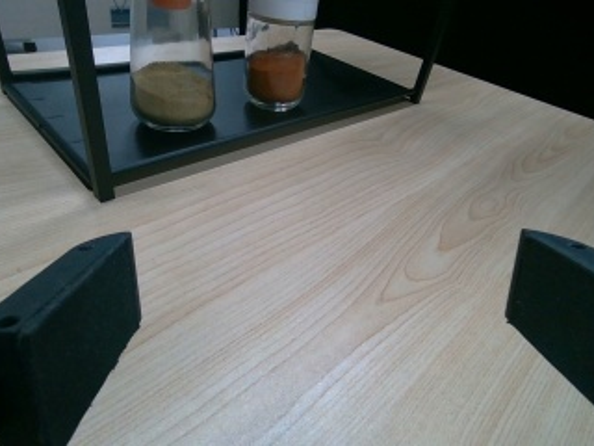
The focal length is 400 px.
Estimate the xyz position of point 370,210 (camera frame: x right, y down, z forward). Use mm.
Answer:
(60, -10, 338)

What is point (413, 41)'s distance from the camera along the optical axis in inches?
38.17

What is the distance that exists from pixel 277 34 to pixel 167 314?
0.29 meters

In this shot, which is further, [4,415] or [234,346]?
[234,346]

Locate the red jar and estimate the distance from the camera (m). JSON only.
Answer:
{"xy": [279, 56], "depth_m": 0.402}

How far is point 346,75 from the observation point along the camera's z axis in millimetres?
577

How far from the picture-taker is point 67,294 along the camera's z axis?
0.07 metres

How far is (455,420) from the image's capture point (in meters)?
0.20

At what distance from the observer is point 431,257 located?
0.987 feet

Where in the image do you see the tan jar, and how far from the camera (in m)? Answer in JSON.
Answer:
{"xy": [171, 64], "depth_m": 0.326}

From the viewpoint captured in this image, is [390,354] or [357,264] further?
[357,264]

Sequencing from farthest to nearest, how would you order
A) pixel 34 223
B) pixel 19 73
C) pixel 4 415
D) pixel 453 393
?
pixel 19 73, pixel 34 223, pixel 453 393, pixel 4 415

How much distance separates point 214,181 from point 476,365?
0.758ft

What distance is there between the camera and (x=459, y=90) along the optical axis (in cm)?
63.8

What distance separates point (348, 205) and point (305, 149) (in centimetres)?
9.6

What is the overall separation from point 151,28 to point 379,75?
42.1cm

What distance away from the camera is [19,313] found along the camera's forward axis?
0.200 feet

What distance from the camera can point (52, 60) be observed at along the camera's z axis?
48.9 centimetres

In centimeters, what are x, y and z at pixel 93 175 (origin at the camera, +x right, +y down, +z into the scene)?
(-14.2, -3.3, 27.5)
